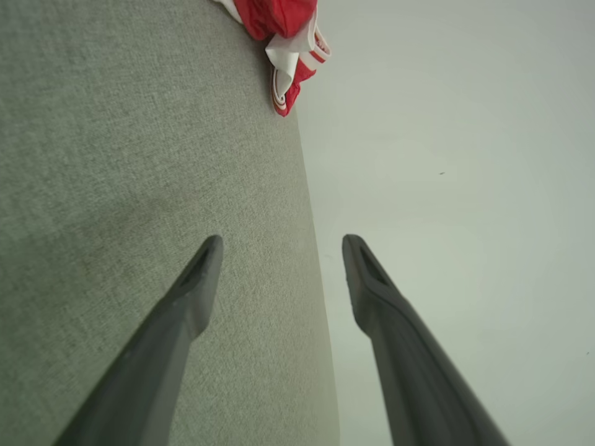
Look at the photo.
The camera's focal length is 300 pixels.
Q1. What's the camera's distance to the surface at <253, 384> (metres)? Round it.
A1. 0.21 metres

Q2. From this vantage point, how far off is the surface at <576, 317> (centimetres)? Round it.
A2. 68 centimetres

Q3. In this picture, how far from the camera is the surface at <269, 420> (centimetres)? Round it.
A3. 23 centimetres

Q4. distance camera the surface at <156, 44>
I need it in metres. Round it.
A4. 0.13 metres

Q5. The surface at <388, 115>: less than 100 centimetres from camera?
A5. Yes

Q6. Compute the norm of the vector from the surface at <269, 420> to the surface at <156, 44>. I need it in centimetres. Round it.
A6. 26 centimetres

